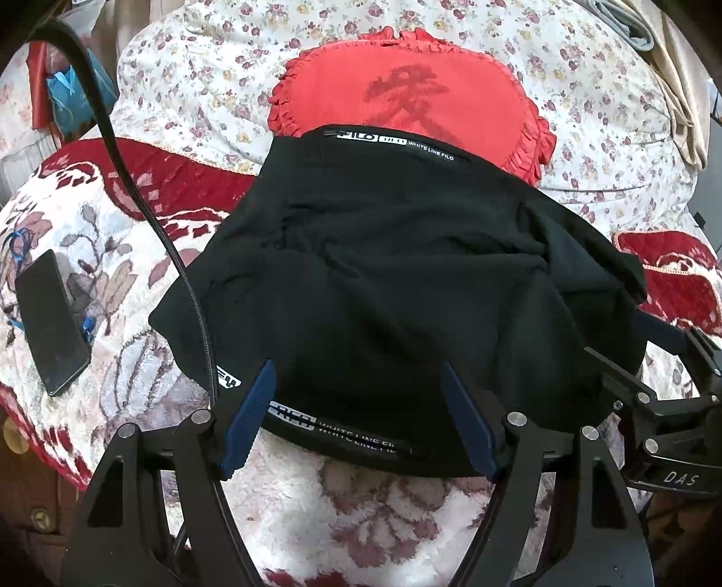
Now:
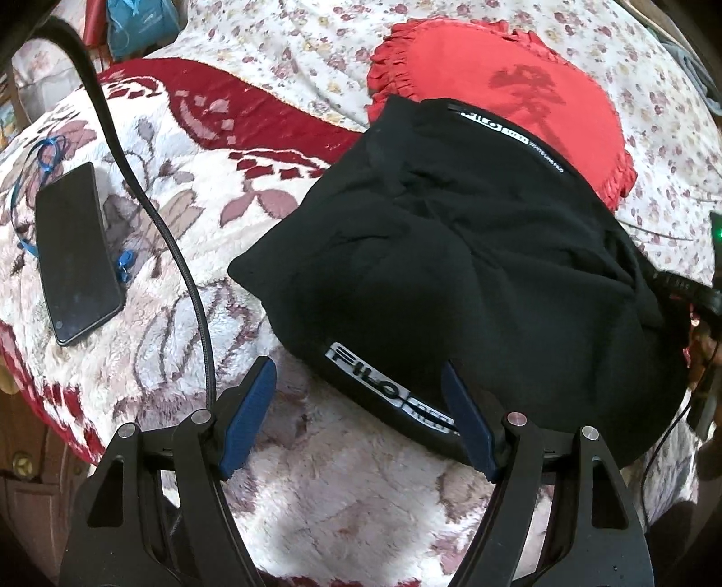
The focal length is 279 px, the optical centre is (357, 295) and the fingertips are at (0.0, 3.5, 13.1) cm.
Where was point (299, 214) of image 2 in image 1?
[193, 268]
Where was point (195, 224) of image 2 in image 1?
[131, 289]
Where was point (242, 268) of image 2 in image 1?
[157, 319]
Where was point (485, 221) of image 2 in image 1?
[359, 234]
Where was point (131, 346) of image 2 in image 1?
[97, 388]
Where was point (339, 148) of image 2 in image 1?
[241, 197]
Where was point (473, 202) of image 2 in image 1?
[356, 217]
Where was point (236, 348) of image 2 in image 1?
[159, 378]
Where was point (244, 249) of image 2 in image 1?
[157, 304]
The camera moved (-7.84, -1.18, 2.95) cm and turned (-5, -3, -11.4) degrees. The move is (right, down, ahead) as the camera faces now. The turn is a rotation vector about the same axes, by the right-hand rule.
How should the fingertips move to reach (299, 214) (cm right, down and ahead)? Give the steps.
Same point in image 1: (193, 268)
Lens distortion: too large to triangulate
Estimated depth ≈ 16.3 cm
Right of the camera ≈ -3.5 cm
Down from the camera ≈ -4.9 cm
From the fingertips = (right, down, depth) - fingertips = (-3.5, -4.9, 16.3) - (0.0, 3.5, 13.1) = (-3.5, -8.4, 3.2) cm
Would the fingertips close on that exact spot? no
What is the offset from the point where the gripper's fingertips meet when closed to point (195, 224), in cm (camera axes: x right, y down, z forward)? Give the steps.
Same point in image 1: (131, 289)
Lens distortion: too large to triangulate
Estimated depth ≈ 19.2 cm
Right of the camera ≈ -13.0 cm
Down from the camera ≈ -5.7 cm
From the fingertips = (right, down, depth) - fingertips = (-13.0, -5.7, 19.2) - (0.0, 3.5, 13.1) = (-13.0, -9.2, 6.1) cm
Would the fingertips close on that exact spot? no
